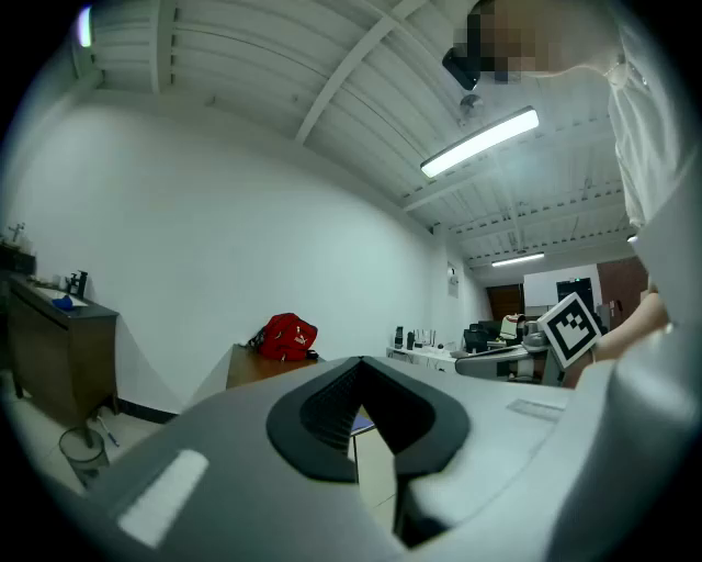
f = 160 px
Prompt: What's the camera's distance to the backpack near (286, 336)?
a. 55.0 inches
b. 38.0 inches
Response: b

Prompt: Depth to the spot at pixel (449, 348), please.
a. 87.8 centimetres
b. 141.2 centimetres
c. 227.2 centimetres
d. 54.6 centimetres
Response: c

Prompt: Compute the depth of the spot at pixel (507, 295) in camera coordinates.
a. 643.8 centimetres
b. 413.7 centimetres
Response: b

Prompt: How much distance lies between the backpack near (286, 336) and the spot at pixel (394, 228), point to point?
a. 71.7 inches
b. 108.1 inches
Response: a

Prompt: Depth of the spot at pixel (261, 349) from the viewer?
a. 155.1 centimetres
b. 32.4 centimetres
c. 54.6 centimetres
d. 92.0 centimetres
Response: d

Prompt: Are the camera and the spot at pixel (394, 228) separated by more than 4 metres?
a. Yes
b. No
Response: b

